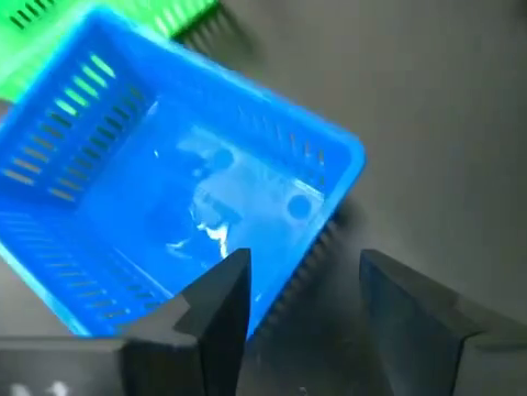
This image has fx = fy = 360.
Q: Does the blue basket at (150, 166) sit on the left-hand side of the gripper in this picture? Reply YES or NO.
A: YES.
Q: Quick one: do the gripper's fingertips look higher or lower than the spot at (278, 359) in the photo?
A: Higher.
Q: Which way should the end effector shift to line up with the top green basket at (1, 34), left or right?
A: left
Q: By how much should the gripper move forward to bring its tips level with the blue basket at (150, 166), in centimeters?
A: 10.5
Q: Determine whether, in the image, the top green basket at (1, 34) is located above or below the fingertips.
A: Above.
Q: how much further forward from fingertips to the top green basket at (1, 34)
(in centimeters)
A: 15.9
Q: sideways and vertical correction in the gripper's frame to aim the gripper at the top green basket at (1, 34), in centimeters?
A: left by 19.1 and up by 7.9
